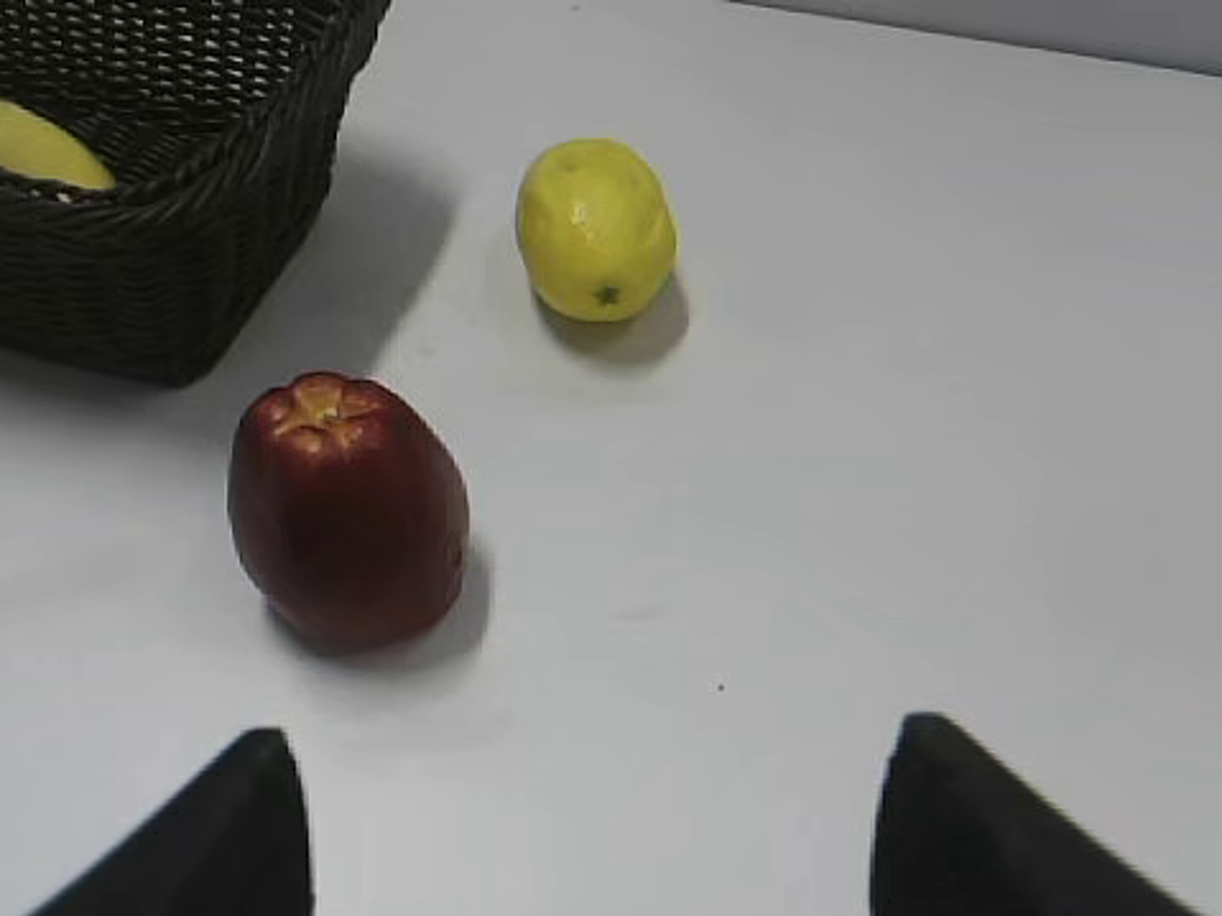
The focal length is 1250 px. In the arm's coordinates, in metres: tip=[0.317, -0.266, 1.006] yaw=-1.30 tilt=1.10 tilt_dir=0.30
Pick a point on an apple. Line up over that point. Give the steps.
Apple: pixel (348, 511)
Going straight down, the gripper lands: below the picture
Gap right in the picture ≈ -0.078 m
Gap up in the picture ≈ 0.188 m
Picture right, in the arm's axes = (cos(yaw), sin(yaw)) = (cos(-1.30), sin(-1.30)) = (0.267, -0.964)
Picture up, in the arm's axes = (-sin(yaw), cos(yaw)) = (0.964, 0.267)
Move = gap right · picture right + gap up · picture up = -0.078 · (0.267, -0.964) + 0.188 · (0.964, 0.267) = (0.160, 0.125) m
New position = tip + move = (0.317, -0.266) + (0.160, 0.125) = (0.477, -0.141) m
Length of the move = √(0.160² + 0.125²) = 0.203 m
Lined up to begin with (within 0.02 m)? 0.203 ≥ 0.02, so no
